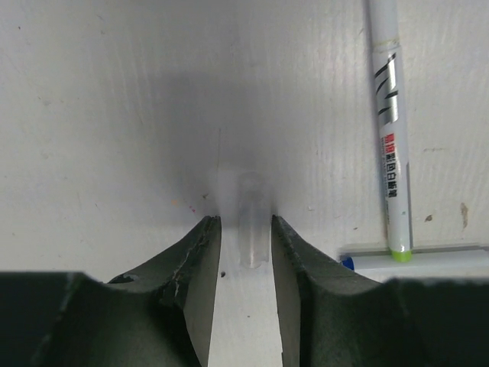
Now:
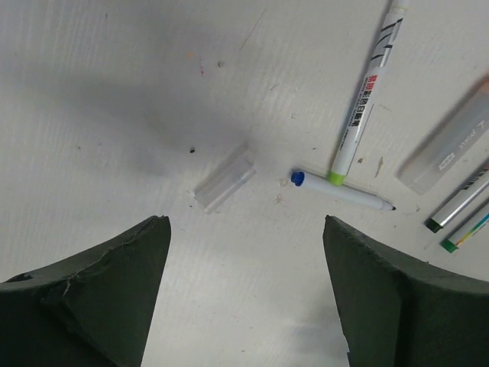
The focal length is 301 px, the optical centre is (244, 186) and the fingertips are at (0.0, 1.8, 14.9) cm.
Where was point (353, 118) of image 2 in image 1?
[387, 188]
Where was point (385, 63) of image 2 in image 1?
[398, 114]
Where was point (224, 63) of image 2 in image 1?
[208, 193]
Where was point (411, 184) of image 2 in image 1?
out of view
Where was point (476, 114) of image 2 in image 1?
out of view
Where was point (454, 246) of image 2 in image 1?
out of view
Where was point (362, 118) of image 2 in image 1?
[399, 185]
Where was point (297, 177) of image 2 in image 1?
[347, 264]
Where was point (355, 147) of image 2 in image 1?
[407, 217]
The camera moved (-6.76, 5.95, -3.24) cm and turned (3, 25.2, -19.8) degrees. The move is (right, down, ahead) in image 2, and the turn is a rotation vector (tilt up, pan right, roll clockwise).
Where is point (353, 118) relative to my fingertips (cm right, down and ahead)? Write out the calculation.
In image 1: (387, 188)
Lens distortion: small
With the camera's turn undone = (387, 188) rotated by (-3, -25.2, 19.8) degrees = (237, 225)
Disparity in x = 237 − 353 = -116 px
Pixels from centre = 237 − 244 = -7 px
Depth = (focal length × move right − pixels from centre × move ahead) / disparity = (301 × (-6.76) − (-7) × (-3.24)) / (-116) = (-2034.76 − 22.68) / (-116) = -2057.44 / (-116) = 17.7 cm
Right of the camera = (x − centre x) × depth / focal length = (353 − 244) × 17.7 / 301 = 6.4 cm
Down from the camera = (y − centre y) × depth / focal length = (118 − 186) × 17.7 / 301 = -4.0 cm
From the fingertips = (right, down, depth) − fingertips = (6.4, -4.0, 17.7) − (0.0, 1.8, 14.9) = (6.4, -5.8, 2.8) cm
Would the fingertips close on that exact spot? no
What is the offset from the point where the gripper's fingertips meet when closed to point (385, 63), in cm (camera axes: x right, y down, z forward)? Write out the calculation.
In image 1: (398, 114)
Lens distortion: small
With the camera's turn undone = (398, 114) rotated by (-3, -25.2, 19.8) degrees = (266, 166)
Disparity in x = 266 − 385 = -119 px
Pixels from centre = 266 − 244 = 22 px
Depth = (focal length × move right − pixels from centre × move ahead) / disparity = (301 × (-6.76) − 22 × (-3.24)) / (-119) = (-2034.76 − (-71.28)) / (-119) = -1963.48 / (-119) = 16.5 cm
Right of the camera = (x − centre x) × depth / focal length = (385 − 244) × 16.5 / 301 = 7.7 cm
Down from the camera = (y − centre y) × depth / focal length = (63 − 186) × 16.5 / 301 = -6.7 cm
From the fingertips = (right, down, depth) − fingertips = (7.7, -6.7, 16.5) − (0.0, 1.8, 14.9) = (7.7, -8.5, 1.6) cm
Would the fingertips close on that exact spot? no
